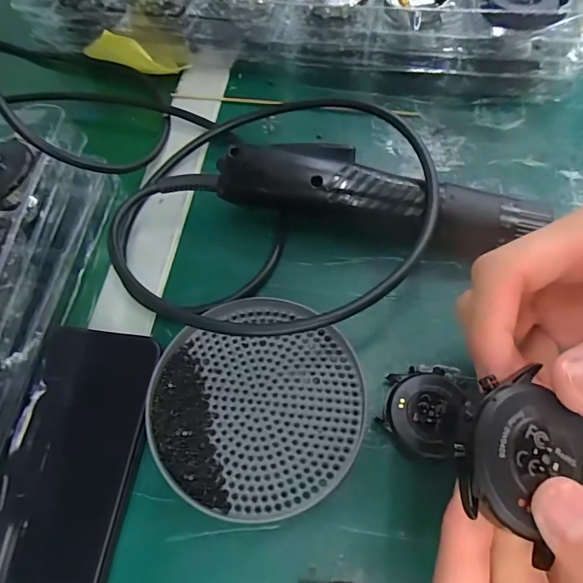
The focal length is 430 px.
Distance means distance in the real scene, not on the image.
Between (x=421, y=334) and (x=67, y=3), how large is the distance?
1.219 ft

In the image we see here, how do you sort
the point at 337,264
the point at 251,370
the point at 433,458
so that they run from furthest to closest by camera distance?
1. the point at 337,264
2. the point at 251,370
3. the point at 433,458

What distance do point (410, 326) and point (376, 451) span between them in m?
0.08

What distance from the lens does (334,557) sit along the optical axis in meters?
0.21

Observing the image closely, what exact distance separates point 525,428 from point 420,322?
0.13 m

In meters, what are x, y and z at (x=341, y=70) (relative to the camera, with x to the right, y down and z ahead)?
(0.038, -0.169, 0.333)

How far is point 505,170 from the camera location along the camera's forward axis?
30.3 centimetres

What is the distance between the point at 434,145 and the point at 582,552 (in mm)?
271

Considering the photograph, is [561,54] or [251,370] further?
[561,54]

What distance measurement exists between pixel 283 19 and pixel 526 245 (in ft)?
0.86

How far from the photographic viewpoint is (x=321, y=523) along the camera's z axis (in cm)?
21.5

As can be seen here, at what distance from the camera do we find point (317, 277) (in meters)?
0.28

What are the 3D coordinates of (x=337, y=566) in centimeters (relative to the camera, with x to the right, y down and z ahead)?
(2.2, 13.2, 20.8)

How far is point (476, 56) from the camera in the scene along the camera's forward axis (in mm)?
307

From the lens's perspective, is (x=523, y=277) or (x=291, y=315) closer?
(x=523, y=277)

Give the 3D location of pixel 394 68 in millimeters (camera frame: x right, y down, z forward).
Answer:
(76, -166, 323)

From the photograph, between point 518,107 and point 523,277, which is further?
point 518,107

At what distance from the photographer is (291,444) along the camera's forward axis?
0.23 meters

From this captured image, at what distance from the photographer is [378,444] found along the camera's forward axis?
0.756 feet

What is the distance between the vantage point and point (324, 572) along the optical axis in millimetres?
208

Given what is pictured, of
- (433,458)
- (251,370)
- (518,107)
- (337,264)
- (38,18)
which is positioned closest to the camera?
(433,458)

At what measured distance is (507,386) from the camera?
136mm

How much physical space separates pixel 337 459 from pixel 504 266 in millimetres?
127
